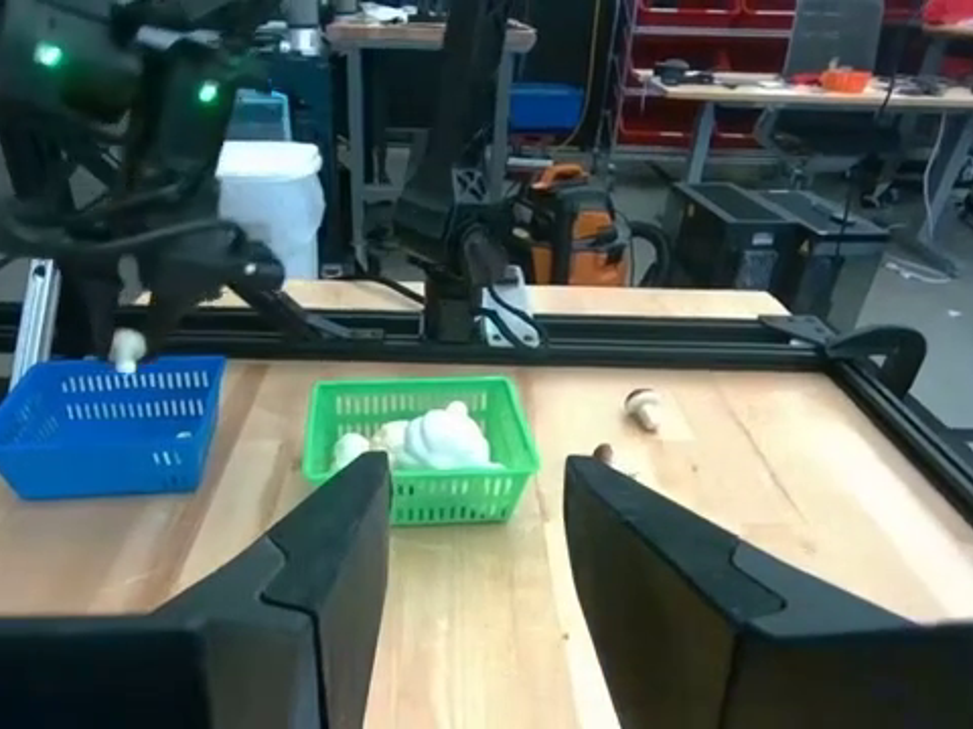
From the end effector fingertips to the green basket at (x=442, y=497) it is thirteen inches.
